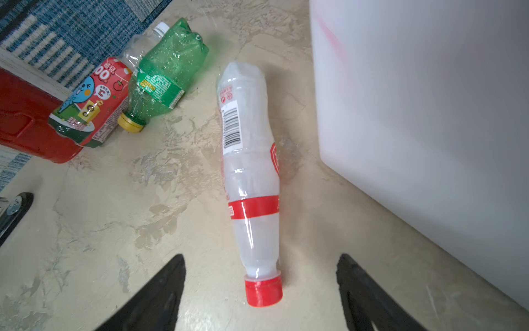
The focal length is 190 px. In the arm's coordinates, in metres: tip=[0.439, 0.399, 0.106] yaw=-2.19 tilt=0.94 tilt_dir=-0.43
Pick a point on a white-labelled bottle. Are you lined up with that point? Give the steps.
White-labelled bottle: at (248, 146)
Going straight down, the gripper lands at: (286, 266)
Offset right in the picture ~ -0.019 m
Offset up in the picture ~ 0.087 m
Picture right, in the arm's axes = (cos(yaw), sin(yaw)) = (cos(-2.19), sin(-2.19)) = (-0.580, -0.814)
Picture up, in the arm's axes = (-sin(yaw), cos(yaw)) = (0.814, -0.580)
Move = offset right * picture right + offset up * picture up = -0.019 * (-0.580, -0.814) + 0.087 * (0.814, -0.580) = (0.082, -0.035) m
New position = tip + move = (0.439, 0.399) + (0.082, -0.035) = (0.521, 0.364) m
Distance to move = sqrt(0.082**2 + (-0.035)**2) = 0.089 m
Lined up (within 0.02 m)? 0.089 >= 0.02, so no
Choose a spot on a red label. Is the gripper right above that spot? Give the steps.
Red label: at (261, 206)
Going straight down, the gripper lands at: (286, 266)
Offset right in the picture ~ -0.012 m
Offset up in the picture ~ 0.042 m
Picture right, in the arm's axes = (cos(yaw), sin(yaw)) = (cos(-2.19), sin(-2.19)) = (-0.580, -0.814)
Picture up, in the arm's axes = (-sin(yaw), cos(yaw)) = (0.814, -0.580)
Move = offset right * picture right + offset up * picture up = -0.012 * (-0.580, -0.814) + 0.042 * (0.814, -0.580) = (0.041, -0.015) m
New position = tip + move = (0.439, 0.399) + (0.041, -0.015) = (0.480, 0.384) m
Distance to move = sqrt(0.041**2 + (-0.015)**2) = 0.044 m
Lined up (within 0.02 m)? 0.044 >= 0.02, so no
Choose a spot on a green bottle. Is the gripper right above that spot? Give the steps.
Green bottle: at (168, 68)
Going straight down, the gripper lands at: (286, 266)
Offset right in the picture ~ -0.137 m
Offset up in the picture ~ 0.218 m
Picture right, in the arm's axes = (cos(yaw), sin(yaw)) = (cos(-2.19), sin(-2.19)) = (-0.580, -0.814)
Picture up, in the arm's axes = (-sin(yaw), cos(yaw)) = (0.814, -0.580)
Move = offset right * picture right + offset up * picture up = -0.137 * (-0.580, -0.814) + 0.218 * (0.814, -0.580) = (0.257, -0.015) m
New position = tip + move = (0.439, 0.399) + (0.257, -0.015) = (0.696, 0.384) m
Distance to move = sqrt(0.257**2 + (-0.015)**2) = 0.257 m
Lined up (within 0.02 m)? 0.257 >= 0.02, so no
